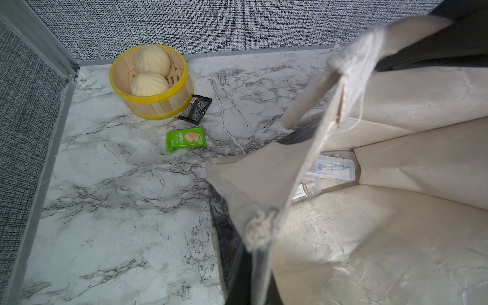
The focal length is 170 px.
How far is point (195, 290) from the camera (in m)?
0.274
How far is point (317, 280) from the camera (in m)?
0.251
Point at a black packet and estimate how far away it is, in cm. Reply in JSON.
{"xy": [195, 109], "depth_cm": 39.0}
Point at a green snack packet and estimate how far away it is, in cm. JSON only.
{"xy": [186, 139], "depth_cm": 36.5}
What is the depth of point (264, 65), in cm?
49.4
